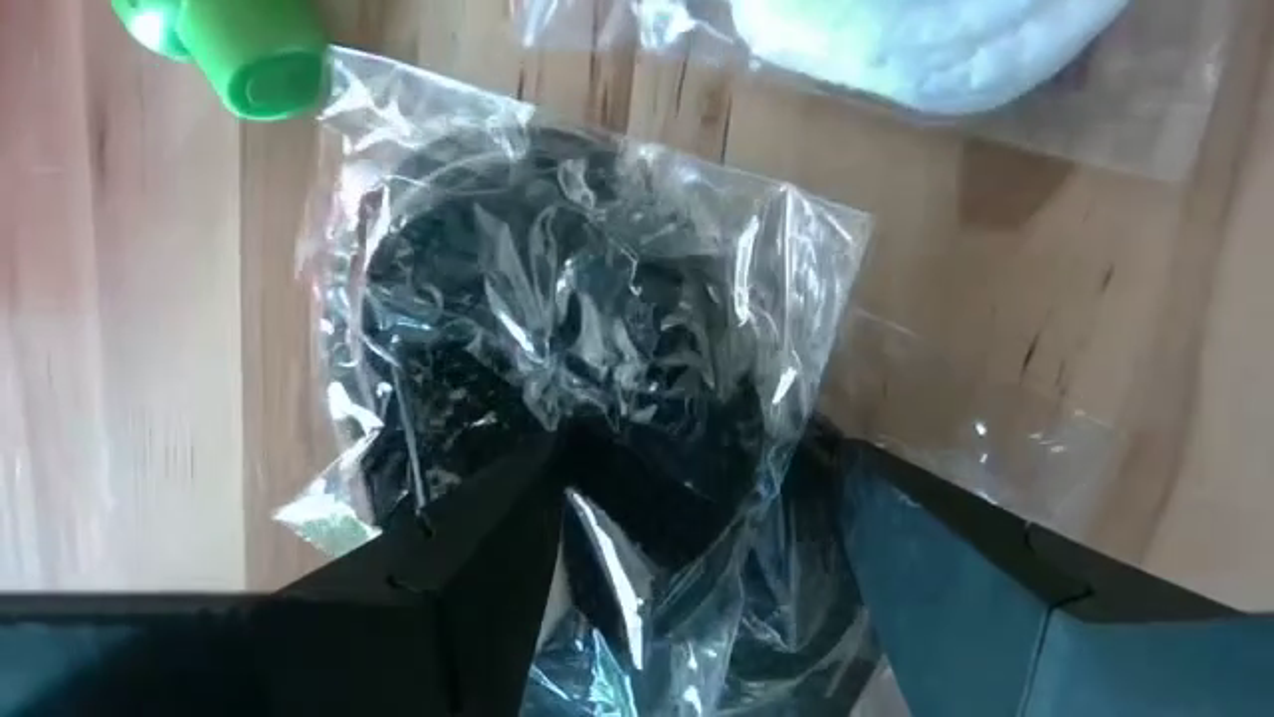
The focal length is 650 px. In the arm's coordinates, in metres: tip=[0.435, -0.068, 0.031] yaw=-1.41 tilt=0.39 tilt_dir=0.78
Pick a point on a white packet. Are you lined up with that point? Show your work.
White packet: at (916, 42)
Spot straight below the gripper: (700, 476)
Error right in the picture ≈ 0.033 m
Error up in the picture ≈ 0.065 m
Picture right, in the arm's axes = (cos(yaw), sin(yaw)) = (cos(-1.41), sin(-1.41)) = (0.160, -0.987)
Picture up, in the arm's axes = (-sin(yaw), cos(yaw)) = (0.987, 0.160)
Move = error right × picture right + error up × picture up = 0.033 × (0.160, -0.987) + 0.065 × (0.987, 0.160) = (0.069, -0.022) m
New position = tip + move = (0.435, -0.068) + (0.069, -0.022) = (0.504, -0.090) m
Length of the move = √(0.069² + (-0.022)²) = 0.072 m
Lined up (within 0.02 m)? 0.072 ≥ 0.02, so no
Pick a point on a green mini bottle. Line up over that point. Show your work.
Green mini bottle: at (229, 46)
Spot straight below the gripper: (700, 476)
Error right in the picture ≈ -0.081 m
Error up in the picture ≈ 0.076 m
Picture right, in the arm's axes = (cos(yaw), sin(yaw)) = (cos(-1.41), sin(-1.41)) = (0.160, -0.987)
Picture up, in the arm's axes = (-sin(yaw), cos(yaw)) = (0.987, 0.160)
Move = error right × picture right + error up × picture up = -0.081 × (0.160, -0.987) + 0.076 × (0.987, 0.160) = (0.062, 0.092) m
New position = tip + move = (0.435, -0.068) + (0.062, 0.092) = (0.497, 0.024) m
Length of the move = √(0.062² + 0.092²) = 0.111 m
Lined up before moving (within 0.02 m)? 0.111 ≥ 0.02, so no
